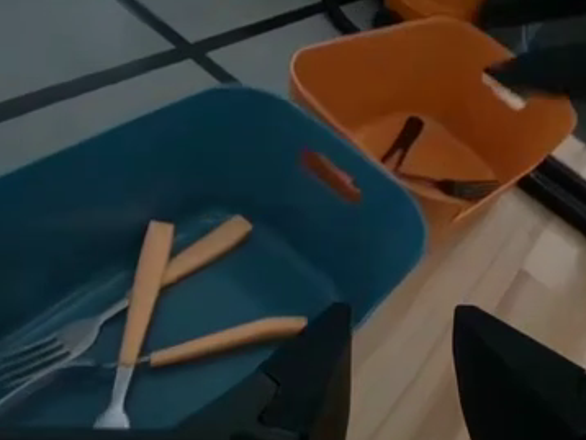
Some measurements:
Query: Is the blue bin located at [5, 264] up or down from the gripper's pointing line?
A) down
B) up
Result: A) down
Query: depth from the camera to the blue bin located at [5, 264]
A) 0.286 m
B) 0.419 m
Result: A) 0.286 m
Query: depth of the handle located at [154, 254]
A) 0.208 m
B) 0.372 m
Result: B) 0.372 m
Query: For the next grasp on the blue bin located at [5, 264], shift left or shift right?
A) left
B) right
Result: A) left
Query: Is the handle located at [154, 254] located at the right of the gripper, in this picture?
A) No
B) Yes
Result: A) No
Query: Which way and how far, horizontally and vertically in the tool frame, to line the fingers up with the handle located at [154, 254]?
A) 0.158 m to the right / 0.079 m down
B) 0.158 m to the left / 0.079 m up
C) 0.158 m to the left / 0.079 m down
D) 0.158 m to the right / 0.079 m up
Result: C) 0.158 m to the left / 0.079 m down
